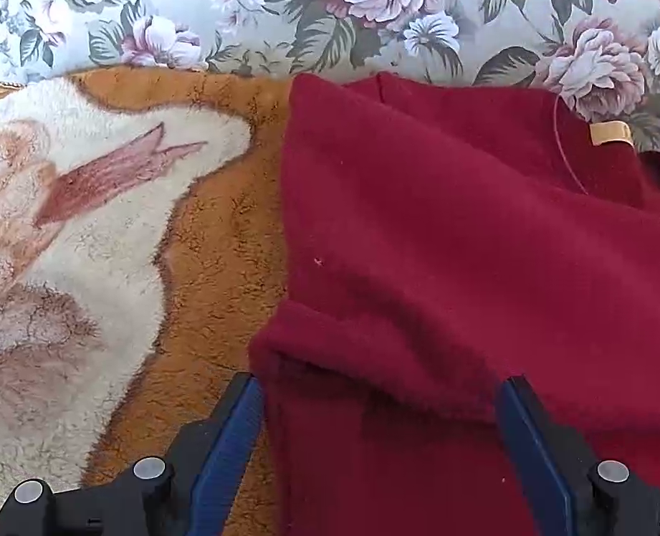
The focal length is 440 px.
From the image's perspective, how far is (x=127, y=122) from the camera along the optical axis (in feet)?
0.758

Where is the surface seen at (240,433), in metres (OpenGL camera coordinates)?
(-0.022, -0.038, -0.098)

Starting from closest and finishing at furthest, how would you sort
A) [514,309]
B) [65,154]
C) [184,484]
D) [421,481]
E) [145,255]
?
1. [184,484]
2. [421,481]
3. [514,309]
4. [145,255]
5. [65,154]

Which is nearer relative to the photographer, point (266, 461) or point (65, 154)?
point (266, 461)

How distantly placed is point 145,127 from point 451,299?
192mm

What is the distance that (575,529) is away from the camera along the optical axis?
0.188 feet

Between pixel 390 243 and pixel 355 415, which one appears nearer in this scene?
pixel 355 415

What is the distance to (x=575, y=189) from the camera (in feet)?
0.705

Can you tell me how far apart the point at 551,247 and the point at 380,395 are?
0.087 metres

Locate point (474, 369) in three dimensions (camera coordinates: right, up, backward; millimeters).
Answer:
(44, -31, -129)

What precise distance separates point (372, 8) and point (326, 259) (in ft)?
0.539

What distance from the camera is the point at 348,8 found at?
8.86 inches

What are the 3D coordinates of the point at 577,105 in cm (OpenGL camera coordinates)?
(15.9, 10.9, -24.3)

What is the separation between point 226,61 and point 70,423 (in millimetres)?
225

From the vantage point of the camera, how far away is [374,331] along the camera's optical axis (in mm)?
136

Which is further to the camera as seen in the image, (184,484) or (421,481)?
(421,481)

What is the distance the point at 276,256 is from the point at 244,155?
0.071 metres

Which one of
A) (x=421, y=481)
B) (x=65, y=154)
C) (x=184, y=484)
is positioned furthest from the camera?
(x=65, y=154)

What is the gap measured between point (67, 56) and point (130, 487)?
1.024 feet

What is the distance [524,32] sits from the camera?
0.217 m

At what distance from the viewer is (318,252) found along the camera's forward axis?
0.512 feet

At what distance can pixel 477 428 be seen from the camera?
0.130 m

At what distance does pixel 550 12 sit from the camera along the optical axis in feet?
0.675
